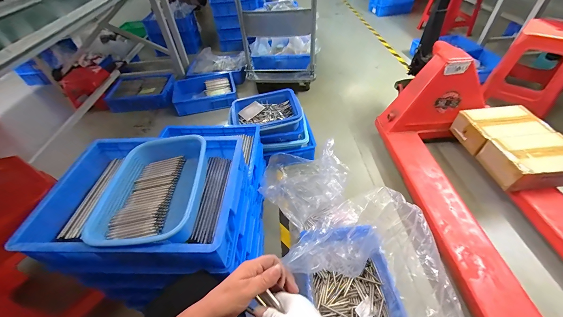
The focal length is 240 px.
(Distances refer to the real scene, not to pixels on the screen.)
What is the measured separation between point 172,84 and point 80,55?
587 mm

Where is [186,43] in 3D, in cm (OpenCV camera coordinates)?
(-83.7, -101.1, 213.6)

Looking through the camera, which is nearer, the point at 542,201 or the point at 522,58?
the point at 542,201

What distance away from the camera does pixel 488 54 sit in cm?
174.1

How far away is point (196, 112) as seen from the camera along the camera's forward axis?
1.570 m

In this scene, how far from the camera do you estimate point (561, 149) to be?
927 mm

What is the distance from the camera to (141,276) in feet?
1.680

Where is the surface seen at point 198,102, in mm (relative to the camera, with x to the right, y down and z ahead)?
(-528, -358, 1551)

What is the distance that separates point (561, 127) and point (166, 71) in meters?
2.740

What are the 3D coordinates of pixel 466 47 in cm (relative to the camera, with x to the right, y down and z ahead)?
(141.7, -85.2, 186.5)

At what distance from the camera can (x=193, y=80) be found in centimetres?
169.2

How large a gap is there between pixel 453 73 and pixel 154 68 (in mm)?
1809

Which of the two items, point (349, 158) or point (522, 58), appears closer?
point (349, 158)

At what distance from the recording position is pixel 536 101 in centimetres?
123.8

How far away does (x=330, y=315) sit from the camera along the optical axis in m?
0.748

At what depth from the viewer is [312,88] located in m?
1.754

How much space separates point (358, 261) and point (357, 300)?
0.115 m

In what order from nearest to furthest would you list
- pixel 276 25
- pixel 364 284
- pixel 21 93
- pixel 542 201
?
pixel 364 284 < pixel 542 201 < pixel 276 25 < pixel 21 93

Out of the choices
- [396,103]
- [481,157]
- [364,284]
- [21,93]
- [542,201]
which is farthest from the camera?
[21,93]

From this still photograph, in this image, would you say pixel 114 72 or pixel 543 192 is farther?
pixel 114 72

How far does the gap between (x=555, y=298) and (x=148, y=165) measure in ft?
4.297

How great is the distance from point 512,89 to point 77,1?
201.6cm

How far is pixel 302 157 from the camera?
120.5 centimetres
